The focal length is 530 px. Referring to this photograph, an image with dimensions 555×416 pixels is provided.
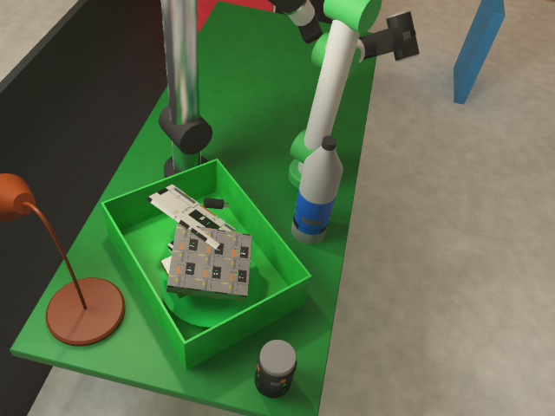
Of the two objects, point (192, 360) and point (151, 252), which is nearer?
point (192, 360)

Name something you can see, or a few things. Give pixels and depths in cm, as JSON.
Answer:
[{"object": "can", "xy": [406, 27], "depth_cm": 140.2}, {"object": "book", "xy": [188, 212], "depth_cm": 117.1}, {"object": "jar", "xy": [275, 368], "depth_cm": 98.1}, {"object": "bottle", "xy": [316, 192], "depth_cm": 117.8}]

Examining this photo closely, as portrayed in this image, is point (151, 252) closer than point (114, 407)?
Yes

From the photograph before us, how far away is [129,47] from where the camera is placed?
171.5 centimetres

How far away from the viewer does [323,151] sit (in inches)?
44.22

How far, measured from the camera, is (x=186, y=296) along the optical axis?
118.5 cm

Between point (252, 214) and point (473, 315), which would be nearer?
point (252, 214)

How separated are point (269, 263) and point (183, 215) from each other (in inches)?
9.88

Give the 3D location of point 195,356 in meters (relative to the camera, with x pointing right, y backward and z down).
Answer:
(-0.164, -1.061, 0.298)

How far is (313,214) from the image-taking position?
1.234 metres

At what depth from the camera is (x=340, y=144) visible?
5.174ft

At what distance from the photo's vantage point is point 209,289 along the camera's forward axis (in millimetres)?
1079

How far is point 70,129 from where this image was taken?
145.1 cm

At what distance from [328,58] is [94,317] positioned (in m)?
0.758

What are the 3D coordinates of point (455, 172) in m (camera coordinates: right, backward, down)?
(0.833, -2.475, -0.168)

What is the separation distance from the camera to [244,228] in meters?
1.327

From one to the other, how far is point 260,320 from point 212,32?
3.856 ft

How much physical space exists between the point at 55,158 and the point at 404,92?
1976 millimetres
